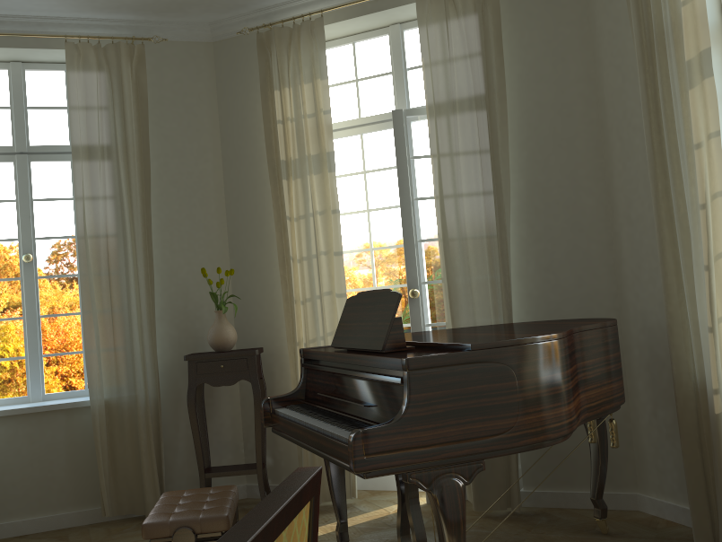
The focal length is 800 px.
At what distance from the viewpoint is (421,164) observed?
217 inches

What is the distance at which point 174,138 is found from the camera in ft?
19.6

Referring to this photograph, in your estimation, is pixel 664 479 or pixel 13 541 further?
pixel 13 541

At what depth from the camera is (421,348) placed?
358 cm

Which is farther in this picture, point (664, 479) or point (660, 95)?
point (664, 479)

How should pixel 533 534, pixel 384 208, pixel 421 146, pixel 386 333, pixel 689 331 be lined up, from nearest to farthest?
pixel 386 333 → pixel 689 331 → pixel 533 534 → pixel 421 146 → pixel 384 208

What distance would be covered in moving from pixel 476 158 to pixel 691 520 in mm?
2425

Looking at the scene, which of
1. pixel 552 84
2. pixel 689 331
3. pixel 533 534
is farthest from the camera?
pixel 552 84

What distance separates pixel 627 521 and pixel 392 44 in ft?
11.7

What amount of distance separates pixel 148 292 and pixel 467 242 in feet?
7.64

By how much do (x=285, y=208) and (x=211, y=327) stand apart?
1.00 meters

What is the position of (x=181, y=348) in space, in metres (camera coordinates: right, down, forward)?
(-1.33, 0.57, 5.90)

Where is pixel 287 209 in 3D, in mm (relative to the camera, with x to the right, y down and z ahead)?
(-524, -438, 5658)

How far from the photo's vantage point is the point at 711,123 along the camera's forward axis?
3.87m

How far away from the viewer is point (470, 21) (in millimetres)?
5095

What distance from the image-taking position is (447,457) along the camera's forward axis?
308cm

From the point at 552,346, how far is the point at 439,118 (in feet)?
7.30

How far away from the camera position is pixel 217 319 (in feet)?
18.6

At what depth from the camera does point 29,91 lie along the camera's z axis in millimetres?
5946

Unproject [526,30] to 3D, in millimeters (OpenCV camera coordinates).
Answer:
(1071, -1554, 5116)

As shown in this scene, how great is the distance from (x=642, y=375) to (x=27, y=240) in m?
4.35

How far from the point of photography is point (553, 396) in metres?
3.32

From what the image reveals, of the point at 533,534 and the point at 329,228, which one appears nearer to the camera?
the point at 533,534
